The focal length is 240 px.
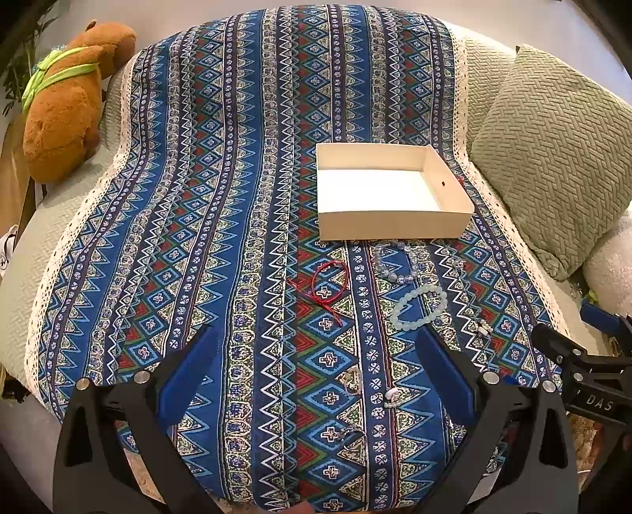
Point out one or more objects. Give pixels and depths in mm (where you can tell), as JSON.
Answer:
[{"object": "clear bead bracelet", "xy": [397, 261]}, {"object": "pale green bead bracelet", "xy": [418, 305]}, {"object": "empty white box", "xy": [395, 227], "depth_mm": 286}, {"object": "red cord bracelet", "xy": [329, 283]}, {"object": "brown plush toy", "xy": [66, 106]}]

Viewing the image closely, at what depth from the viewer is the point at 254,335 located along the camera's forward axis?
0.234 meters

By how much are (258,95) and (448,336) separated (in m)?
0.490

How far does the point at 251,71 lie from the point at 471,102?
0.469m

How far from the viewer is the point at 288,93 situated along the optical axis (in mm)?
384

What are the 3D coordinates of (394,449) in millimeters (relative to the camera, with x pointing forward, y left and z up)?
(156, -69, -167)

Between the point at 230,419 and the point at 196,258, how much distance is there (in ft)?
0.686

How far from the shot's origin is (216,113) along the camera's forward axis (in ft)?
1.280

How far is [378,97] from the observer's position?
38.9cm

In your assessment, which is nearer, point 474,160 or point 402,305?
point 402,305

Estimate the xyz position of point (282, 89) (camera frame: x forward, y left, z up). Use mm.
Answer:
(379, 62, 318)

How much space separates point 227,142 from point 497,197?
0.538 meters

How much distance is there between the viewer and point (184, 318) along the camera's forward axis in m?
0.246

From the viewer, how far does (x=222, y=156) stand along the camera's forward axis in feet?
1.372

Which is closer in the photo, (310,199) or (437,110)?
(310,199)

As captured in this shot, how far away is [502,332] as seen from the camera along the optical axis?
0.210 m

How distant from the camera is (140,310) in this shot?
9.79 inches

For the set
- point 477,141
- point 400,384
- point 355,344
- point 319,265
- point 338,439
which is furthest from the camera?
point 477,141
